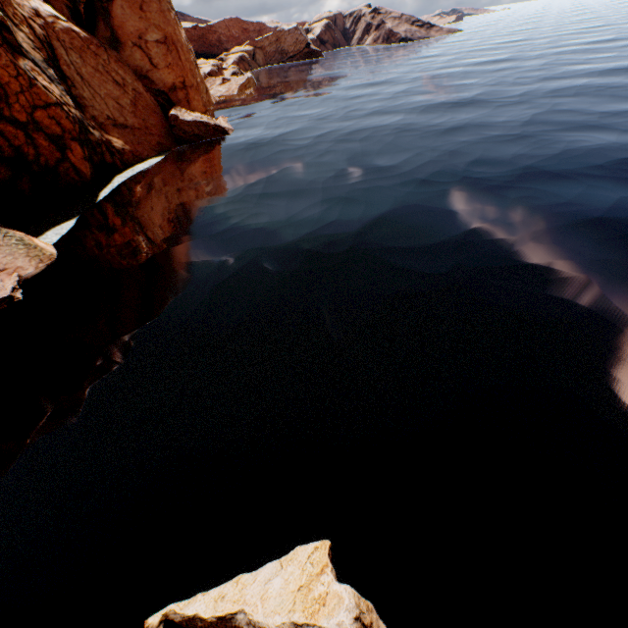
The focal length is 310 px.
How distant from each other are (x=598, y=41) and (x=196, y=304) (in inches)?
3005

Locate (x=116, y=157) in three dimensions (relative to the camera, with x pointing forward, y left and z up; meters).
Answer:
(24.92, 15.69, 12.42)

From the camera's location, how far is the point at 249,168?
75.0 feet

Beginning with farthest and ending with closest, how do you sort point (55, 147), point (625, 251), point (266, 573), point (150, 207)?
point (55, 147) > point (150, 207) > point (625, 251) > point (266, 573)

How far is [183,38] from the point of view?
118 ft

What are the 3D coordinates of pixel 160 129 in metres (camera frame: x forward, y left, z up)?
(29.44, 14.40, 17.34)

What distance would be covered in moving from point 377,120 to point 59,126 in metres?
24.8

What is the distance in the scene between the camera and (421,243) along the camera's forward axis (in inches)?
507

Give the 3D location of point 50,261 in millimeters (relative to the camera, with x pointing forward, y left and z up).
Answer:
(15484, 12992, 2589)

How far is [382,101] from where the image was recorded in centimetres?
3509

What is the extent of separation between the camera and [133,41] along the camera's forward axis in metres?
31.6

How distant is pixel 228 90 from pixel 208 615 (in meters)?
67.7

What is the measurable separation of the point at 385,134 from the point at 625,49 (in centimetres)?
4495

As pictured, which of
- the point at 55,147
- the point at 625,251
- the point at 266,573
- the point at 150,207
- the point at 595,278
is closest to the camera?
the point at 266,573

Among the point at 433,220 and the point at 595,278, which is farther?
the point at 433,220

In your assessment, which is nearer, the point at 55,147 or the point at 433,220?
the point at 433,220

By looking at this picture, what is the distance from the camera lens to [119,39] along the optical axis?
101 feet

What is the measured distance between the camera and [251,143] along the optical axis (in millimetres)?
27797

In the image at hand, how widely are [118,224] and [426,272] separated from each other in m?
17.1

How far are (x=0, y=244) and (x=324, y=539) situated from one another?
19.4 metres

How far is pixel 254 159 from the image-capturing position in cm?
2438

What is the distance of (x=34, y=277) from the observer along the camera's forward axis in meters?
14.6

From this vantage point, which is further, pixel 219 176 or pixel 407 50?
pixel 407 50
